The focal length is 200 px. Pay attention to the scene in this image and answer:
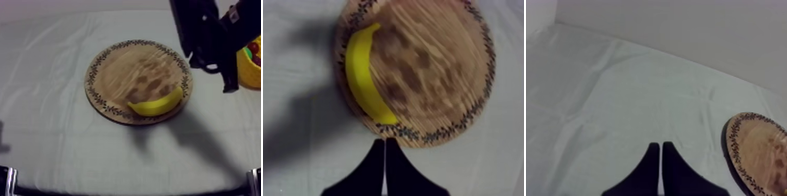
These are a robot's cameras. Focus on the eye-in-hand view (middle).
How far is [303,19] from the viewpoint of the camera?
0.827ft

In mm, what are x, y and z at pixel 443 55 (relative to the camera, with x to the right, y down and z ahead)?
(84, -71, 327)

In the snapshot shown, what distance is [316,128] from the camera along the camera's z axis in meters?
0.28

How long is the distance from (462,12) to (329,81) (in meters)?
0.26

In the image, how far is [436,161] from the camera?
1.154 feet

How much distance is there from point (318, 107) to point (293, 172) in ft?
0.38

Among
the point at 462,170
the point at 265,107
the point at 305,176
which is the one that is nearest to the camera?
the point at 265,107

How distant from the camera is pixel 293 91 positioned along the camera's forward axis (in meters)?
0.26

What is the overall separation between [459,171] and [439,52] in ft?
0.78

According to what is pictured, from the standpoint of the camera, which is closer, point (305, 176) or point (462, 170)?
point (305, 176)

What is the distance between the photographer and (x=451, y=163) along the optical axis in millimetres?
364

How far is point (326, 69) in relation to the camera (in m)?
0.27

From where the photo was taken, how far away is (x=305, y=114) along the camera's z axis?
0.887 feet

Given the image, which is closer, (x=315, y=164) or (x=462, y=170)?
(x=315, y=164)

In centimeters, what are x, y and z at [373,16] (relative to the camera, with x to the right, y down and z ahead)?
(-2.9, -12.2, 28.2)

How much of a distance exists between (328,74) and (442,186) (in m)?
0.29

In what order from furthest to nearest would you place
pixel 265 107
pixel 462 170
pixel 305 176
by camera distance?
pixel 462 170
pixel 305 176
pixel 265 107

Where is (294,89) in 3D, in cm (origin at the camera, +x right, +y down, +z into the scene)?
(-14.0, -1.2, 26.2)

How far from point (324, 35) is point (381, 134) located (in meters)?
0.17

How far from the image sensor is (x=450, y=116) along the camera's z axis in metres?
0.34

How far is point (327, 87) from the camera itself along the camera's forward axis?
0.908 feet

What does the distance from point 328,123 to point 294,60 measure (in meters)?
0.10

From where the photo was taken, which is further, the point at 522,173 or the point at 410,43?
the point at 522,173
